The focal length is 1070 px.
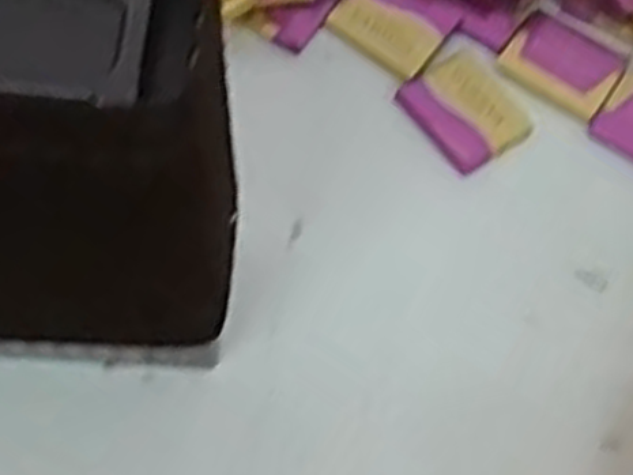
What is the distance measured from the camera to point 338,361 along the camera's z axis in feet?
1.088

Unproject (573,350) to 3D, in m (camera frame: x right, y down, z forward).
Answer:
(0.082, 0.036, 0.334)

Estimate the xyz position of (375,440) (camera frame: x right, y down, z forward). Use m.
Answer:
(0.018, 0.061, 0.320)

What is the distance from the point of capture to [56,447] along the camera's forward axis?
0.322m

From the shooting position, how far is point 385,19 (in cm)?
38.4

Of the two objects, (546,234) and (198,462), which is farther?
(546,234)

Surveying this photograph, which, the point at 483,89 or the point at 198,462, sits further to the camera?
the point at 483,89

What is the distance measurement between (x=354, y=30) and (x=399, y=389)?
0.437ft

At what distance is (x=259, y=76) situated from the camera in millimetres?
375

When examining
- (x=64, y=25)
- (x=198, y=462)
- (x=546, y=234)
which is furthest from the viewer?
(x=546, y=234)

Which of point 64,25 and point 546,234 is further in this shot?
point 546,234

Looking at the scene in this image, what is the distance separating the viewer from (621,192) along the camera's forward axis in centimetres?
35.8

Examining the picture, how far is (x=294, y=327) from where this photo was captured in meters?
0.337

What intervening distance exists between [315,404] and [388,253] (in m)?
0.056

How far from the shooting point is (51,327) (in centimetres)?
30.4

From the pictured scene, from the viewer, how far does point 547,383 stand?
32.9 centimetres

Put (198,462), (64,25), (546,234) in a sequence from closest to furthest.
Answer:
(64,25) → (198,462) → (546,234)

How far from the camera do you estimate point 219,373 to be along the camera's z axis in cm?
33.1

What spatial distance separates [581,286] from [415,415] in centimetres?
7.1

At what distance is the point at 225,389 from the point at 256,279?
3.7 centimetres

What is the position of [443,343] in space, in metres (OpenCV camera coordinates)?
(0.040, 0.033, 0.335)
